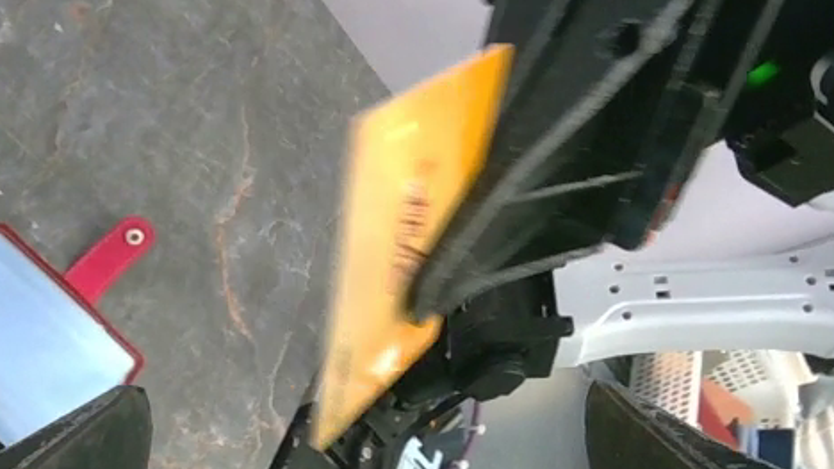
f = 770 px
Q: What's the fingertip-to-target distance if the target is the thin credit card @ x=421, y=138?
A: About 5.3 cm.
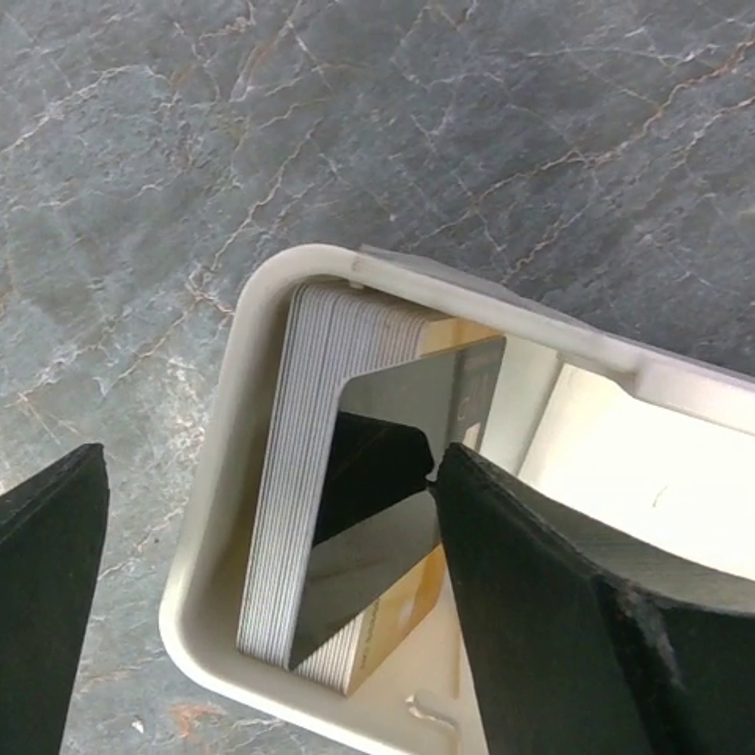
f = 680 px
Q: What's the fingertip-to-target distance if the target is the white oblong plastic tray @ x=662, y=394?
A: About 7.7 cm.
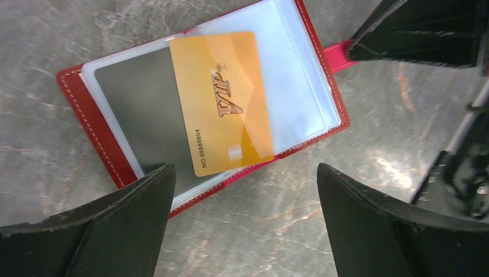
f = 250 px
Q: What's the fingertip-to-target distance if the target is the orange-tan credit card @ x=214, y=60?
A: About 7.0 cm.
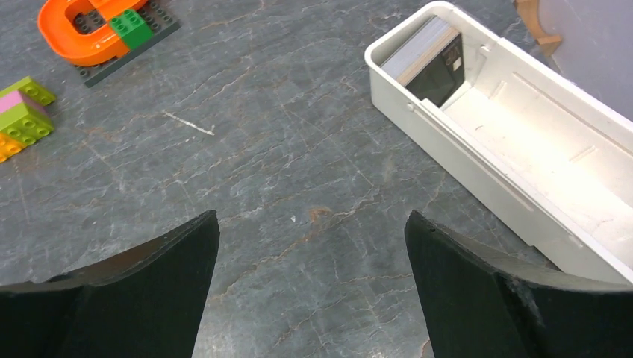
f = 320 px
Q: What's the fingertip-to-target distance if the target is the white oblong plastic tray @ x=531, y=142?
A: About 24.5 cm.
